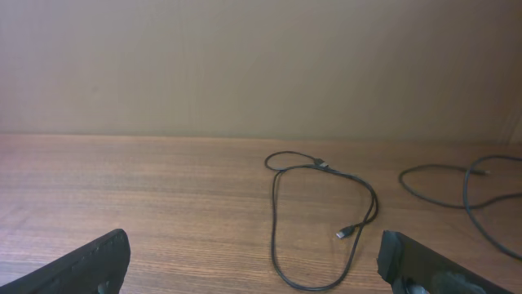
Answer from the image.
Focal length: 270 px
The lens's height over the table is 25.9 centimeters.
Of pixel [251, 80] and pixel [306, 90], pixel [306, 90] is lower.
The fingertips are 18.6 centimeters off the table.
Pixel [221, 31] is 23.6 centimeters above the table.
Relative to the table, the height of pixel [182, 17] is 26.5 centimeters.
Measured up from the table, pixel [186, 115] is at 5.0 centimeters.
